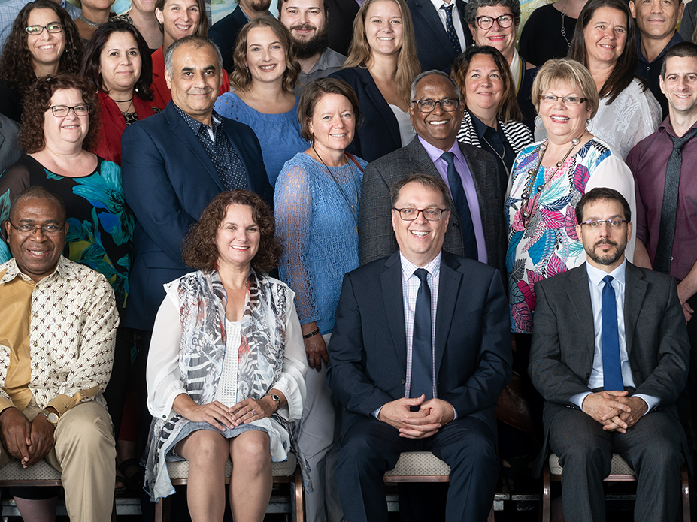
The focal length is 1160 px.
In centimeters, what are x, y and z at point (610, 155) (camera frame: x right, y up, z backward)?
(90, 36, -393)

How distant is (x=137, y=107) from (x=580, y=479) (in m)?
2.26

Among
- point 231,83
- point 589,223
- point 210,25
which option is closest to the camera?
point 589,223

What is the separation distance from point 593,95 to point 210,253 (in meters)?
1.43

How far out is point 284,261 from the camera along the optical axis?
4100 mm

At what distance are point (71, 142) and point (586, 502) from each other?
2145mm

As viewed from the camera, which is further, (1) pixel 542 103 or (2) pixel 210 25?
(2) pixel 210 25

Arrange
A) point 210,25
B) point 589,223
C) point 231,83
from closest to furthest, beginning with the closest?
point 589,223, point 231,83, point 210,25

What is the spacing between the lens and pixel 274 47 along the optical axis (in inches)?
174

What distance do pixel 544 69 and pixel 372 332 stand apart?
1127 mm

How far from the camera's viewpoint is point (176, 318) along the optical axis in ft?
12.4

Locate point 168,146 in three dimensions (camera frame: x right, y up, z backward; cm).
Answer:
(-62, 40, -411)

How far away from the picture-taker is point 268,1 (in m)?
5.07

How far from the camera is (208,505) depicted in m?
3.63

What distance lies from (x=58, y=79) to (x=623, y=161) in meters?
2.01

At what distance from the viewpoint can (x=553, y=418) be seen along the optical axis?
3749 mm

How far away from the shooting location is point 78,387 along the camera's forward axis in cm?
386

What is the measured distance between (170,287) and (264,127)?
895mm

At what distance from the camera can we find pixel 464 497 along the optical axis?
143 inches

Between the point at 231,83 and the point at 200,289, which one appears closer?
the point at 200,289

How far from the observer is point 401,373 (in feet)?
12.5

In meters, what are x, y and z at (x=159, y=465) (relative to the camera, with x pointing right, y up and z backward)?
(-0.59, -0.64, -3.73)
